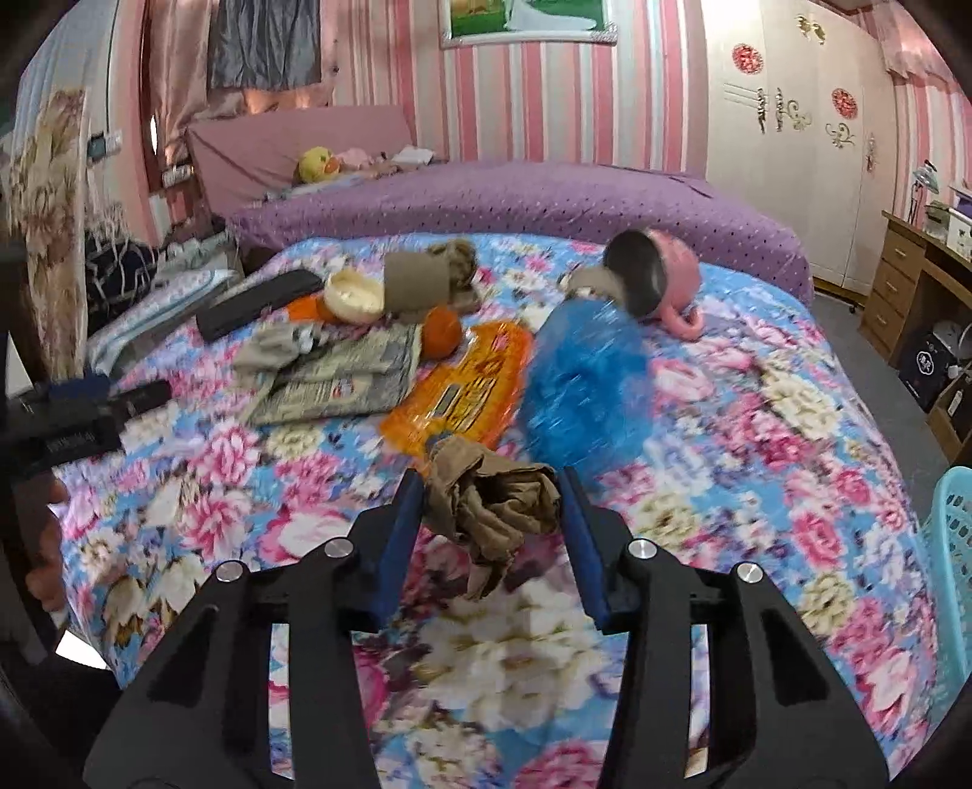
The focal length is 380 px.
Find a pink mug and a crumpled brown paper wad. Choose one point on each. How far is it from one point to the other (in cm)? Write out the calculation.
Pink mug: pixel (660, 283), depth ≈ 26.4 cm
Crumpled brown paper wad: pixel (492, 504), depth ≈ 11.2 cm
Gap across the image ≈ 17.8 cm
Depth gap = 26.4 - 11.2 = 15.2 cm
Straight-line distance = sqrt(gap across the image^2 + depth gap^2) = sqrt(17.8^2 + 15.2^2) = 23.4 cm
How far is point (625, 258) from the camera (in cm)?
29.6
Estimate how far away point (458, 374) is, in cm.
24.7
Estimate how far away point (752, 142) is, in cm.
143.2
